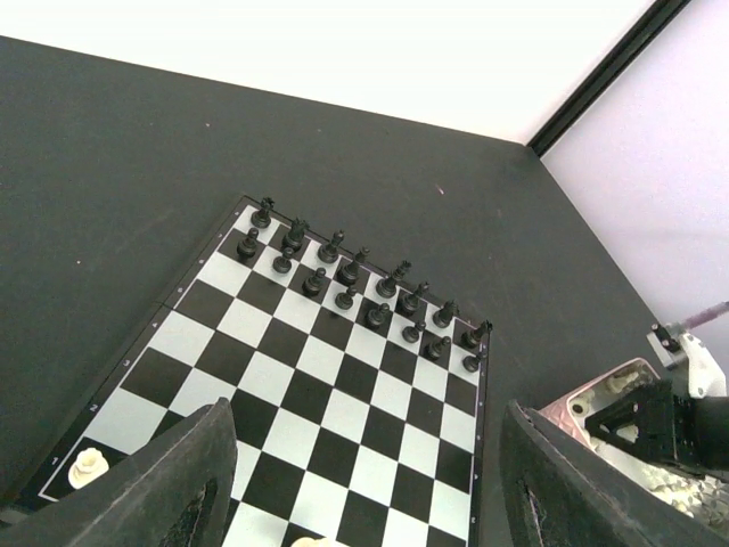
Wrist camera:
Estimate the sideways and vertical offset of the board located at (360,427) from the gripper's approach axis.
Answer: 0.7 centimetres to the left and 16.6 centimetres down
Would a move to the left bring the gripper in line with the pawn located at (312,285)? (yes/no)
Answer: yes
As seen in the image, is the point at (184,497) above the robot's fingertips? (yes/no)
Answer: no
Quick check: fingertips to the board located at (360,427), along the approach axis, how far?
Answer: 17.1 centimetres
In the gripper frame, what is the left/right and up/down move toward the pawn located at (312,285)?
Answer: 4.9 centimetres to the left and 9.6 centimetres down
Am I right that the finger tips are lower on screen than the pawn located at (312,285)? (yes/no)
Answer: yes
